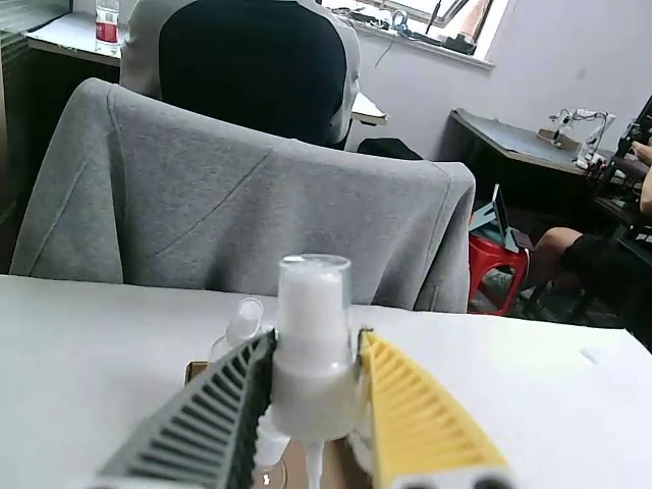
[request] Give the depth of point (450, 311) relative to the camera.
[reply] Approx. 64.7 centimeters
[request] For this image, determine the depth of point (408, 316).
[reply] Approx. 58.4 centimeters
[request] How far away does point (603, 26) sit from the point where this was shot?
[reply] Approx. 222.4 centimeters
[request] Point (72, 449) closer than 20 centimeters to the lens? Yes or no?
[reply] No
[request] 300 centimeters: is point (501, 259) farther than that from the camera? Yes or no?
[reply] No
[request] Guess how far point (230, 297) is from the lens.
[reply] Approx. 54.0 centimeters
